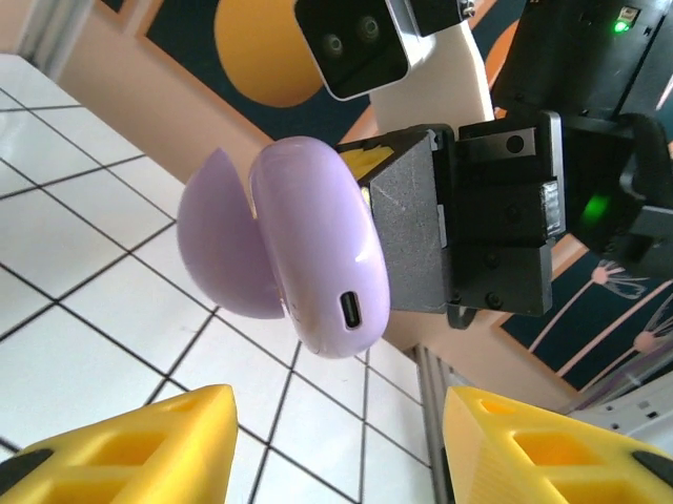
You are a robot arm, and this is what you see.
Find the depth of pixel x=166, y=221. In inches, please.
Roughly 19.0 in
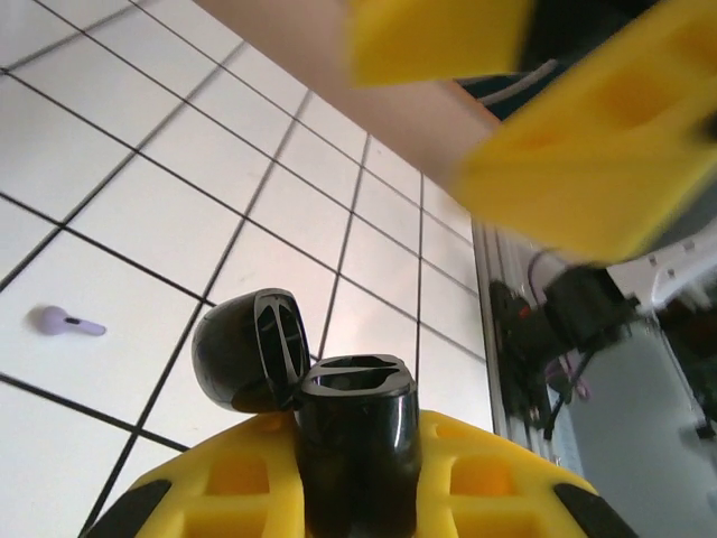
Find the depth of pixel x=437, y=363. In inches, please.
Roughly 17.1 in
